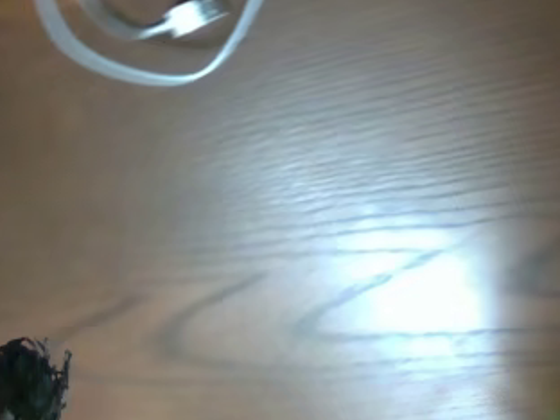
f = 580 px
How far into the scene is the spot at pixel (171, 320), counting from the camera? Approximately 39.6 cm
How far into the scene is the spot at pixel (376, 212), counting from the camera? Approximately 33.2 cm
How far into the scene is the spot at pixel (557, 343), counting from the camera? Approximately 35.1 cm
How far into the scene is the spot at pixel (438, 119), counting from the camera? Approximately 29.9 cm
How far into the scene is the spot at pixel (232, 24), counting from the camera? Approximately 29.7 cm
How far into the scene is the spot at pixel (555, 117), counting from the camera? Approximately 28.7 cm
